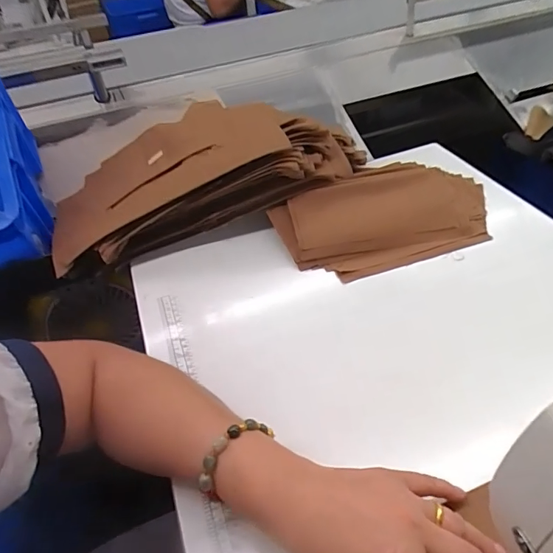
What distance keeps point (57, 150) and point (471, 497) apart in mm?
838

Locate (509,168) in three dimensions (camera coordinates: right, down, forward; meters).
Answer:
(0.697, -0.324, 1.353)

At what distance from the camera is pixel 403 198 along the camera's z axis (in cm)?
58.8

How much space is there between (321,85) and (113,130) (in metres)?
0.424

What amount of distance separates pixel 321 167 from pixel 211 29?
3.082ft

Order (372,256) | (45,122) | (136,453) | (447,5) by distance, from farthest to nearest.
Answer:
(447,5)
(45,122)
(372,256)
(136,453)

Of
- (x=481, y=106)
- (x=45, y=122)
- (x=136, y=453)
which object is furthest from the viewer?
(x=481, y=106)

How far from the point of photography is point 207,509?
36.1cm

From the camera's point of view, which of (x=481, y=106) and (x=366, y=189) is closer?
(x=366, y=189)

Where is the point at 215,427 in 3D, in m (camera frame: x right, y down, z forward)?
(-0.046, 0.115, 0.345)

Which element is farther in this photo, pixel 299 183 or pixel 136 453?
pixel 299 183

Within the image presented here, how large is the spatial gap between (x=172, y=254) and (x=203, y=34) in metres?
1.032

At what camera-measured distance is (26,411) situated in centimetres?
31.3

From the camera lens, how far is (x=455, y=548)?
28.7 cm

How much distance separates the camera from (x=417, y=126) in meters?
1.753

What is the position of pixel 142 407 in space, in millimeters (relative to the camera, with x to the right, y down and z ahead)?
(-106, 104, 358)

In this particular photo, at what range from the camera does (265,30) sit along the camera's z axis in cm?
127.6

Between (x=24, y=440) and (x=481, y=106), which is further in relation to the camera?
(x=481, y=106)

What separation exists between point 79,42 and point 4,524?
136.8 cm

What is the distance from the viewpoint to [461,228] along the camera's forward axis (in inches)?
22.70

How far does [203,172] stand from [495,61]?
92.9 cm

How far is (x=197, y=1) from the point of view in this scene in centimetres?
175.0

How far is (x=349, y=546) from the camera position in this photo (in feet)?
0.913
